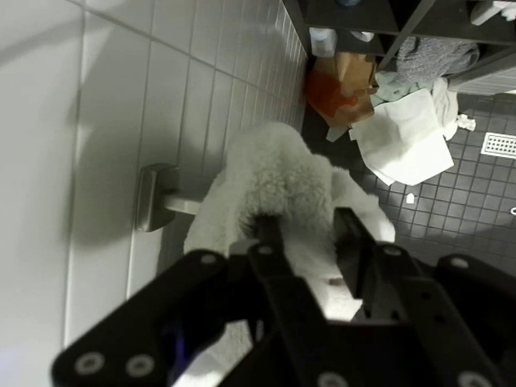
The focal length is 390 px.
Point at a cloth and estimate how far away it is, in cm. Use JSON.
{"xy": [399, 136], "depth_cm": 137.6}
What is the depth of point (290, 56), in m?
0.923
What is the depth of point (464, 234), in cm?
141.9
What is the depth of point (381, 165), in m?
1.432
